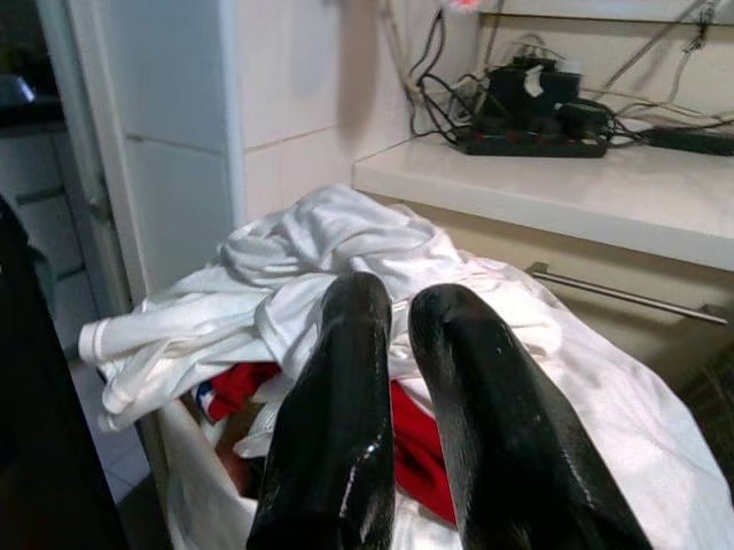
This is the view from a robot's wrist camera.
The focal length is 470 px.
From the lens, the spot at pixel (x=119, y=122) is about 43cm away.
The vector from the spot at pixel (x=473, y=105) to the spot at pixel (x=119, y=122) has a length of 58cm.
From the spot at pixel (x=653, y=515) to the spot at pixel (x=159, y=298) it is 33cm.
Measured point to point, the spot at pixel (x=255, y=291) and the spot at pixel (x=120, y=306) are 29cm apart.
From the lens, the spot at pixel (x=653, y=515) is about 23cm away.
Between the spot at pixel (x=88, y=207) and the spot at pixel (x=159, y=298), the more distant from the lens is the spot at pixel (x=88, y=207).
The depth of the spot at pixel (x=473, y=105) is 80cm.
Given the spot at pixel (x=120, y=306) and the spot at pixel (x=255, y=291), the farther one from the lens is the spot at pixel (x=120, y=306).
